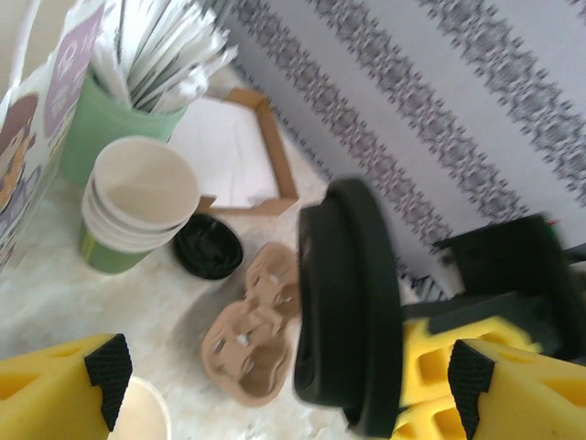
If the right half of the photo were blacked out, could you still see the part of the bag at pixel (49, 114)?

Yes.

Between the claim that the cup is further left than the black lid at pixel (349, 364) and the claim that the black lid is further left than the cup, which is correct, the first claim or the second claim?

The first claim.

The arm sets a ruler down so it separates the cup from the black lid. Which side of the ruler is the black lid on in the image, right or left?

Right.

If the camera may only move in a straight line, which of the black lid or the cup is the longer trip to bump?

The cup.

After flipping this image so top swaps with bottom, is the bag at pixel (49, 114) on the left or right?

Left.

